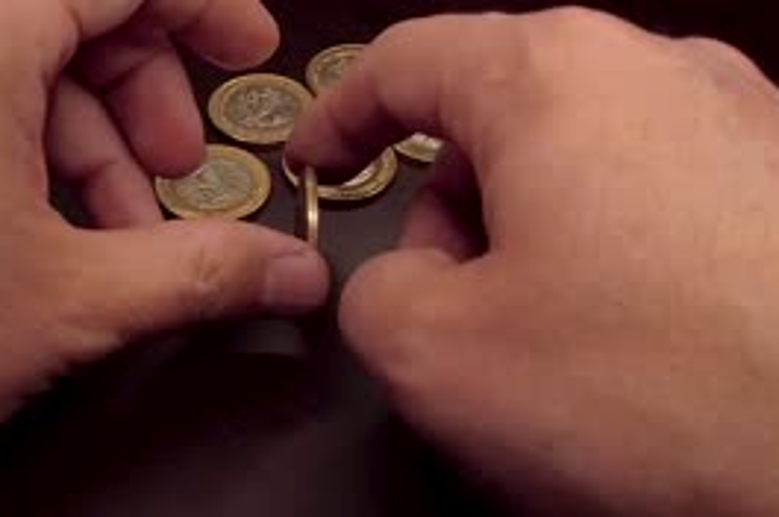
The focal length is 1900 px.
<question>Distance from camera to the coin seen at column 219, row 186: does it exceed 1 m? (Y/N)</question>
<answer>N</answer>
